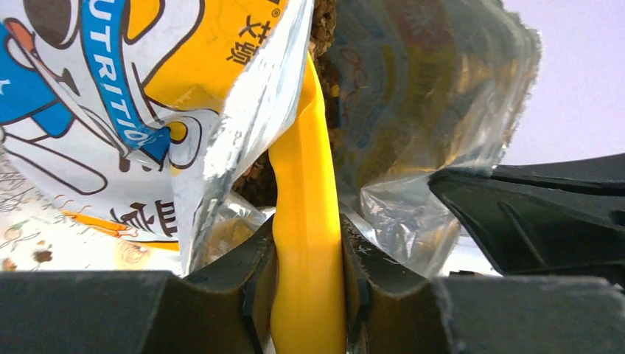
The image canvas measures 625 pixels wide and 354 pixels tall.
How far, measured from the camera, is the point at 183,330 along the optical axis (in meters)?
0.04

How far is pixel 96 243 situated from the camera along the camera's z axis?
0.26m

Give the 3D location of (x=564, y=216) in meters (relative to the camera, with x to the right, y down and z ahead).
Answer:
(0.119, 0.017, 0.149)

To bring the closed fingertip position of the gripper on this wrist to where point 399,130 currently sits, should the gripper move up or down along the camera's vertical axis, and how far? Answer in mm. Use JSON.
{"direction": "up", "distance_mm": 51}

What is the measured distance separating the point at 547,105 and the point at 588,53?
0.289 feet

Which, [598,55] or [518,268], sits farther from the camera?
[598,55]

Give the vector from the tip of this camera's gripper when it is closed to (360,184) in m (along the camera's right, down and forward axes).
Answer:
(0.034, -0.016, 0.066)

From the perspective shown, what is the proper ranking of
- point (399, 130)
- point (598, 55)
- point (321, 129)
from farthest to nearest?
1. point (598, 55)
2. point (399, 130)
3. point (321, 129)

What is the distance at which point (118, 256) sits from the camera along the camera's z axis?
0.887ft

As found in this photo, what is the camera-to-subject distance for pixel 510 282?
0.110ft

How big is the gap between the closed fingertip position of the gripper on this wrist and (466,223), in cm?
8.8

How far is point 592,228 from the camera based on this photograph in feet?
0.49

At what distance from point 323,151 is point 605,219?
128mm

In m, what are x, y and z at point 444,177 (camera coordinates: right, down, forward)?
(0.064, -0.002, 0.157)

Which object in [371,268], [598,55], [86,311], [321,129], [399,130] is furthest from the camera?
[598,55]

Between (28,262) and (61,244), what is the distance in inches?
0.84

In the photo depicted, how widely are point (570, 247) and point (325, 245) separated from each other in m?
0.14

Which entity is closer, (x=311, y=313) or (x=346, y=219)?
(x=311, y=313)

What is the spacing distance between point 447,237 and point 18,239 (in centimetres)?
28.0

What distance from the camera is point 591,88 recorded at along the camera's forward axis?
19.24 inches

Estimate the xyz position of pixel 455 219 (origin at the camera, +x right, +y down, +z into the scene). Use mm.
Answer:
(77, 21, 173)

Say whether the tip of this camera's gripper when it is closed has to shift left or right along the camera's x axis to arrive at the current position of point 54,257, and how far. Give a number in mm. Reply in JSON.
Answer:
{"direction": "left", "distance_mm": 191}

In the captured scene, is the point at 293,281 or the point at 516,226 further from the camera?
the point at 516,226

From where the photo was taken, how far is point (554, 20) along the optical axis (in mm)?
469

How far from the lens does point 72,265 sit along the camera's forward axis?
0.792ft

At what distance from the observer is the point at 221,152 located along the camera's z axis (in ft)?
0.30

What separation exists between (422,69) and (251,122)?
5.12 inches
